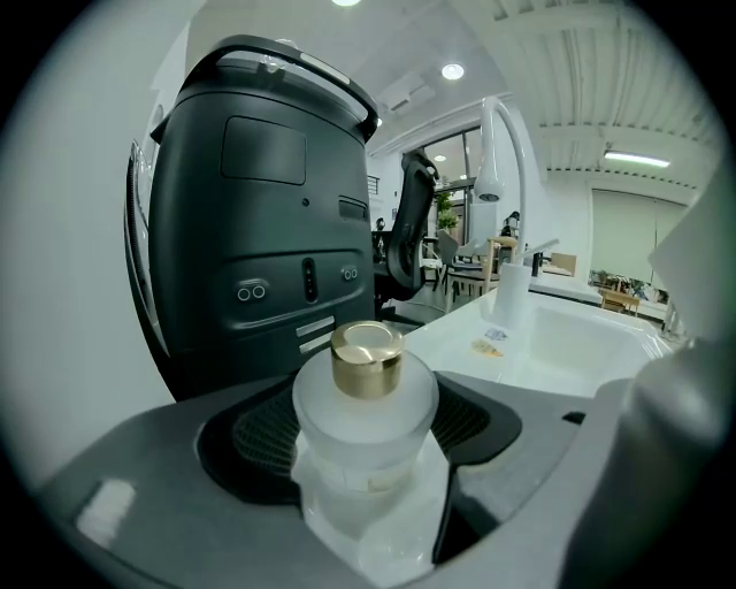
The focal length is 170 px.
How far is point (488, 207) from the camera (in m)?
3.944
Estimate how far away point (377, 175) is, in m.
5.853
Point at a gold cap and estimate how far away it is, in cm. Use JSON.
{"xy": [366, 349], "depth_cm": 6.1}
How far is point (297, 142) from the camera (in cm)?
26.2
